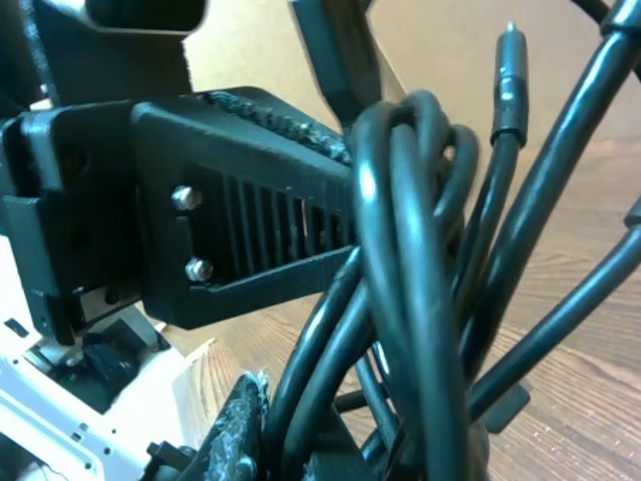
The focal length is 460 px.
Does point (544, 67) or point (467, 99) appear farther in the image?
point (467, 99)

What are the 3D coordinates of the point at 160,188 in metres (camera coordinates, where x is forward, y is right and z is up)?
(0.120, -0.043, 0.014)

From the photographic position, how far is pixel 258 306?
12.4 centimetres

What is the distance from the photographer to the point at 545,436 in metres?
0.412

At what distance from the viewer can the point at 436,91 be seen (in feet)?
3.165

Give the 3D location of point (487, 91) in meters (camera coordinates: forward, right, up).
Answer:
(0.854, 0.305, 0.274)

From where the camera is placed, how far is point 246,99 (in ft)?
0.437

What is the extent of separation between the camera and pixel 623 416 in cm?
38.8

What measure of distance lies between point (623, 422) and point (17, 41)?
1.557ft

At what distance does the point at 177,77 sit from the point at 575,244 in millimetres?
570

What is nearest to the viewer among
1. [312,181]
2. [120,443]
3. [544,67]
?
[312,181]

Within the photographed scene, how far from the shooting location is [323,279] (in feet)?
0.378

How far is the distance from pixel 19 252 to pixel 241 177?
0.207 ft

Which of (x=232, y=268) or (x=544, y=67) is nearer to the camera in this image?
(x=232, y=268)

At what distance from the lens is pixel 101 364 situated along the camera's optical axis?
3.197 m

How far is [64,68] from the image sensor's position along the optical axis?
12.2cm

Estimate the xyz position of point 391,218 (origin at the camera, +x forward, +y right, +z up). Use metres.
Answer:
(0.066, 0.010, 0.003)

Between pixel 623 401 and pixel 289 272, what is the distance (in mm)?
404

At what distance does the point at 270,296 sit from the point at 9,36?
13.7 centimetres

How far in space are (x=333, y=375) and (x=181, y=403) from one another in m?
0.875

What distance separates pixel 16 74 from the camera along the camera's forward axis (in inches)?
6.36

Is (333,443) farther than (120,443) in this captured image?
No

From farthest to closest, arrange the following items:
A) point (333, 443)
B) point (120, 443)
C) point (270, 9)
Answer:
1. point (270, 9)
2. point (120, 443)
3. point (333, 443)
